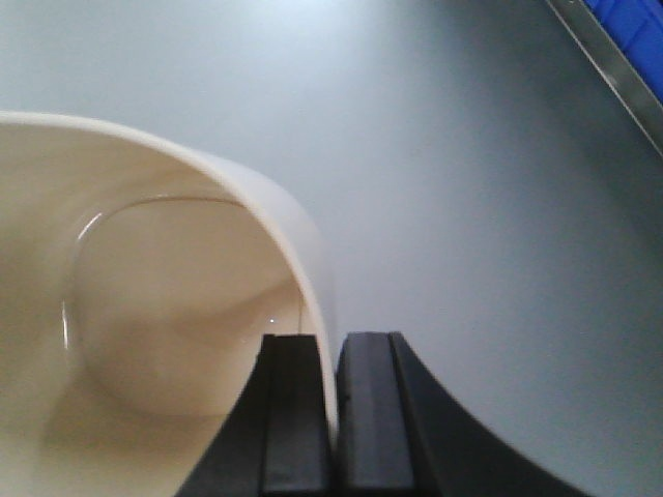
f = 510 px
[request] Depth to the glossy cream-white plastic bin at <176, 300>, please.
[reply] The camera is 0.19 metres from the glossy cream-white plastic bin at <176, 300>.
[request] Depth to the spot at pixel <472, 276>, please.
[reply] The camera is 1.12 metres from the spot at pixel <472, 276>.
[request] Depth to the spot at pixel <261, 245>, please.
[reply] The camera is 0.17 metres from the spot at pixel <261, 245>.
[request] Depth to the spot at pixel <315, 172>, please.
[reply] The camera is 1.17 metres from the spot at pixel <315, 172>.
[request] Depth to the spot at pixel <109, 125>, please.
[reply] The camera is 0.11 metres from the spot at pixel <109, 125>.
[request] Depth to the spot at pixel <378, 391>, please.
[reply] The camera is 0.09 metres from the spot at pixel <378, 391>.
